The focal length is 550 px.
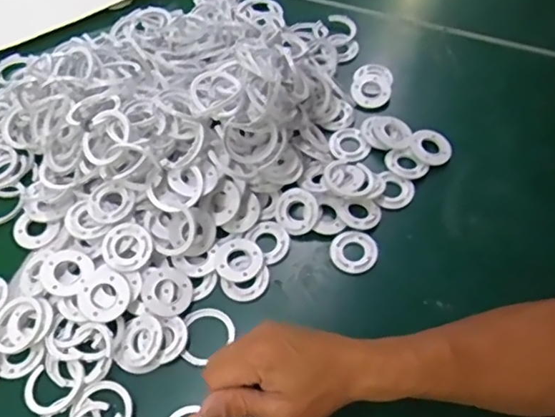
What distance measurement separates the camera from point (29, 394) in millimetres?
473

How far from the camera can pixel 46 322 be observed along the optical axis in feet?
1.617

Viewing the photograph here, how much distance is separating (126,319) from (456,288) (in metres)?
0.302

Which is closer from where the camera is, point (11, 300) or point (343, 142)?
point (11, 300)

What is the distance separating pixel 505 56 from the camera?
66.3cm

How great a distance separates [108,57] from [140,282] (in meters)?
0.249

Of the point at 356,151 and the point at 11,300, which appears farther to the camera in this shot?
the point at 356,151

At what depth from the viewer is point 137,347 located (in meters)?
0.488

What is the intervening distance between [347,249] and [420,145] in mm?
141

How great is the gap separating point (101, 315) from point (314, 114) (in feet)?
0.973

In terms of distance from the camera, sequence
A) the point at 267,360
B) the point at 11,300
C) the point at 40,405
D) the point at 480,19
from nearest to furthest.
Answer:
the point at 267,360
the point at 40,405
the point at 11,300
the point at 480,19

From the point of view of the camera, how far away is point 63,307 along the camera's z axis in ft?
1.611

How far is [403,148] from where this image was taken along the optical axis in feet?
1.903

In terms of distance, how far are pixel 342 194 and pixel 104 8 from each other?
43.1 cm

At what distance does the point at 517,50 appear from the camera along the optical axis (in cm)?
65.3

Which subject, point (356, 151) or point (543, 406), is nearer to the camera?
point (543, 406)

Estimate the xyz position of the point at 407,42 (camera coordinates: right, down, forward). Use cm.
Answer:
(15.8, -20.1, 67.4)

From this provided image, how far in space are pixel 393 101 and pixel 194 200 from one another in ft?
0.854

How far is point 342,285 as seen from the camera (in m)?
0.512

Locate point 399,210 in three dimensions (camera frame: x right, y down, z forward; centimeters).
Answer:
(12.3, 0.2, 55.0)

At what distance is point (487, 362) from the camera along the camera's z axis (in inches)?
15.68

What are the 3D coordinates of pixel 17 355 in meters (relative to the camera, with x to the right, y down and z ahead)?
(-0.224, 0.127, 0.490)

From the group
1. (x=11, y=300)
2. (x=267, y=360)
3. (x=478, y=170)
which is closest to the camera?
(x=267, y=360)
